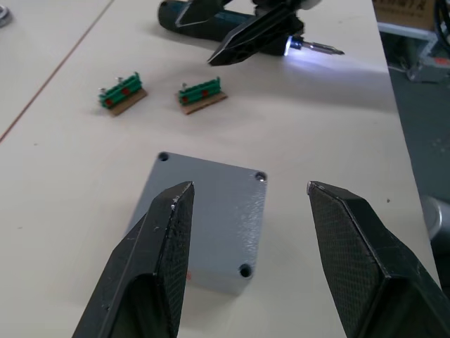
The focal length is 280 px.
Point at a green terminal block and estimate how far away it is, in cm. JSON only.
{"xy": [190, 95], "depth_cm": 28.2}
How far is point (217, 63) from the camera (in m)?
0.246
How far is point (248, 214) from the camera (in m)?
0.169
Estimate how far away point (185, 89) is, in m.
0.283
